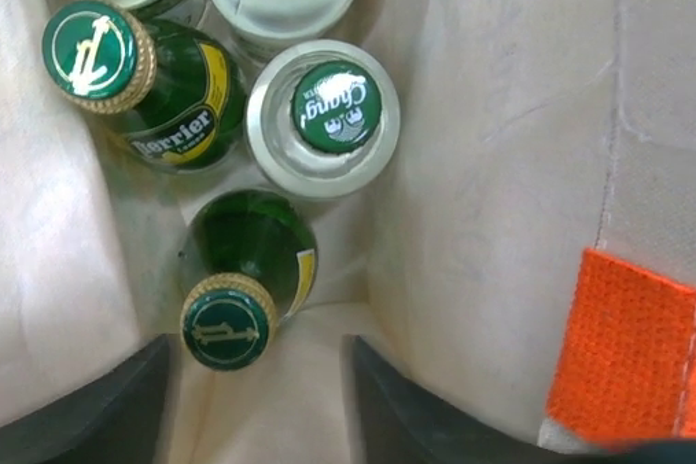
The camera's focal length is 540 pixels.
Prompt: Is the green Perrier bottle near 151,107 to the right of the green Chang cap near 338,100 or to the left of it, in the image?
Response: Left

Prompt: Is the green Chang cap near 338,100 narrow enough relative to a 0.07 m gripper opening?
Response: Yes

